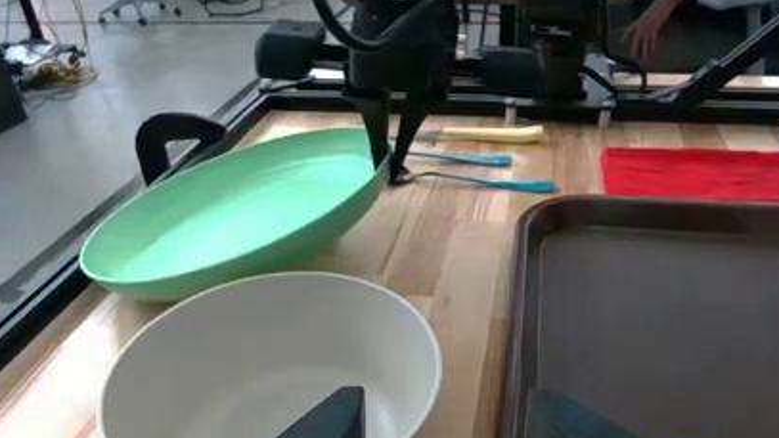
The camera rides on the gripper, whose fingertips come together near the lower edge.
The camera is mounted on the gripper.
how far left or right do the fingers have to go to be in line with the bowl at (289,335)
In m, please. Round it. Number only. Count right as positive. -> -0.08
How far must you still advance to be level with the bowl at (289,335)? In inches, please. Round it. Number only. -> 10
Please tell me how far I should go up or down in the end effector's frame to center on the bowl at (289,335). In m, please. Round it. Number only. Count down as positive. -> 0.09
